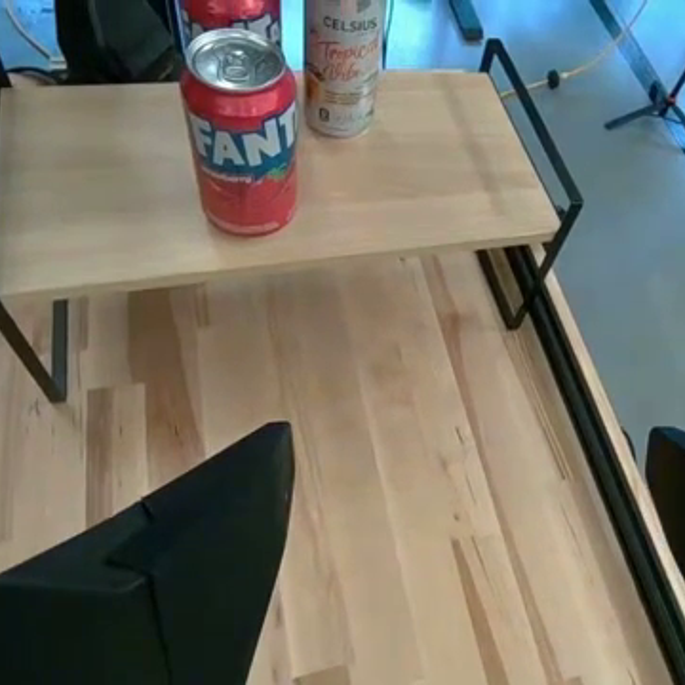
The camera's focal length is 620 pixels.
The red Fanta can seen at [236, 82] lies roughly 30 cm from the fingertips.
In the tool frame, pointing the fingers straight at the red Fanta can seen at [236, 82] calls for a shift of 12 cm to the left and 7 cm up.
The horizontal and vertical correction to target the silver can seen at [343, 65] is 7 cm to the left and 9 cm up.
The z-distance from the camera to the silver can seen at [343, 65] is 44 cm.
